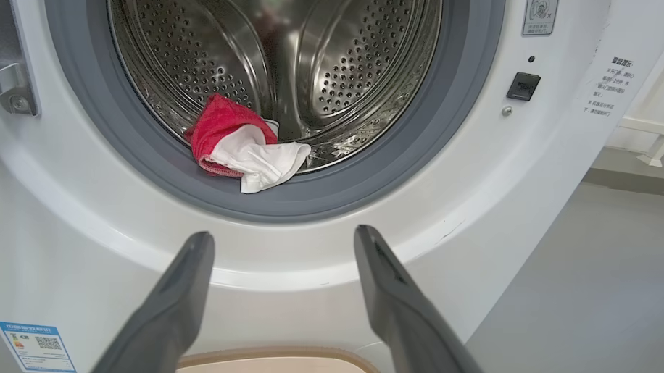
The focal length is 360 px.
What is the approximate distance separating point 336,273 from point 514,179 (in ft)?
0.62

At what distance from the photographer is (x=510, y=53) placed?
27.6 cm

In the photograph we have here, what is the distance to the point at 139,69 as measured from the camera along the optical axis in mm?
295

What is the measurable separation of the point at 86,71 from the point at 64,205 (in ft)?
0.40

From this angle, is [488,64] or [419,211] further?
[419,211]

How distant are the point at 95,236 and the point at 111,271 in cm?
4.4

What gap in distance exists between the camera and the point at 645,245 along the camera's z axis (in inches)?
39.69

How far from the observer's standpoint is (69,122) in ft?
0.81

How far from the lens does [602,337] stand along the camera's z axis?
2.318 feet

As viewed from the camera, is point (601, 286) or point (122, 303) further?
point (601, 286)

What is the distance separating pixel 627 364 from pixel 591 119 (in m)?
0.60

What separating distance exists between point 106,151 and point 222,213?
112 mm

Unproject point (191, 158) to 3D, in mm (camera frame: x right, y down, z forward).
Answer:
(-134, -26, 323)

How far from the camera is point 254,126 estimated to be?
0.38 metres

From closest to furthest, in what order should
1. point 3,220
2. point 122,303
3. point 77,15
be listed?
point 77,15, point 3,220, point 122,303

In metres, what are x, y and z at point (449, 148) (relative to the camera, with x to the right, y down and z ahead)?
(0.102, -0.033, 0.320)

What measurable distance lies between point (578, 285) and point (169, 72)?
91.2 cm

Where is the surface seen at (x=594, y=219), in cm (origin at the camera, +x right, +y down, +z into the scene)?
(75.5, 9.4, 108.4)

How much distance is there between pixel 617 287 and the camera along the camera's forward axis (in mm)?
839

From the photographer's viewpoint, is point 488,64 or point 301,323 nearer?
point 488,64

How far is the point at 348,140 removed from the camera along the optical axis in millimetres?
372

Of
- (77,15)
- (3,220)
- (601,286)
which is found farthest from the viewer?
(601,286)

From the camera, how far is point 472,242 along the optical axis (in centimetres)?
36.5
